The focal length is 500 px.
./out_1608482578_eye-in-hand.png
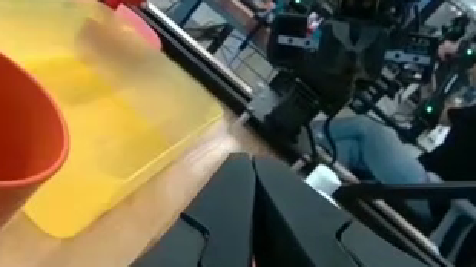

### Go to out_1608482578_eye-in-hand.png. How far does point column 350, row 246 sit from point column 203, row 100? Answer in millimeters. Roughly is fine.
463

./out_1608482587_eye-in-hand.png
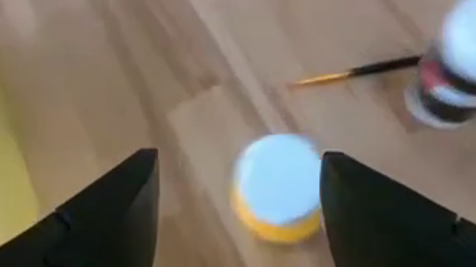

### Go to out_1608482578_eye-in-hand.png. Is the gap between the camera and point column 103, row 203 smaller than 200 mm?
No

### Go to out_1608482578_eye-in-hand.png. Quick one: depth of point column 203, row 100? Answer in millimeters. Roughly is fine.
525

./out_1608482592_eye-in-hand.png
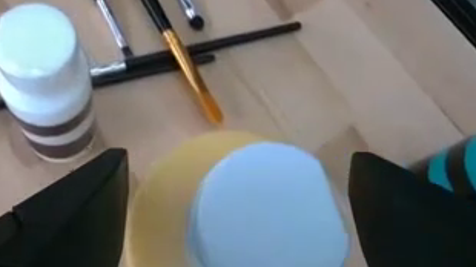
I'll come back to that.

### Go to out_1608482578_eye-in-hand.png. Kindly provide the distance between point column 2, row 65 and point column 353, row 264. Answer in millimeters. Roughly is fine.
190

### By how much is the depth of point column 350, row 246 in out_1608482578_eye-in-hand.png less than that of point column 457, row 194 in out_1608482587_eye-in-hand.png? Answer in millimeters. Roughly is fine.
175

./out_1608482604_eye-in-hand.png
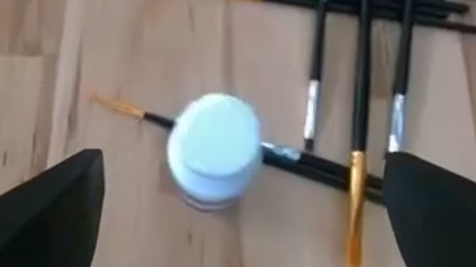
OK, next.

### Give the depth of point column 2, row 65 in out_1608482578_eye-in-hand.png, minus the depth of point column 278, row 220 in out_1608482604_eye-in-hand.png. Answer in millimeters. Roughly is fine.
-42

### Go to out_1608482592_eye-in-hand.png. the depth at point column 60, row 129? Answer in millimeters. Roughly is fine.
192

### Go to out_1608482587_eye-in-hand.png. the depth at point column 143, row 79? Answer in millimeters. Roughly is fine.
275

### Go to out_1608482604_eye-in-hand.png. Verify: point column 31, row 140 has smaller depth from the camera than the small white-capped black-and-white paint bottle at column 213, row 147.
No

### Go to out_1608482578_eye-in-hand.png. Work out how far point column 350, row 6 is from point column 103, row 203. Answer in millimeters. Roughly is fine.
410

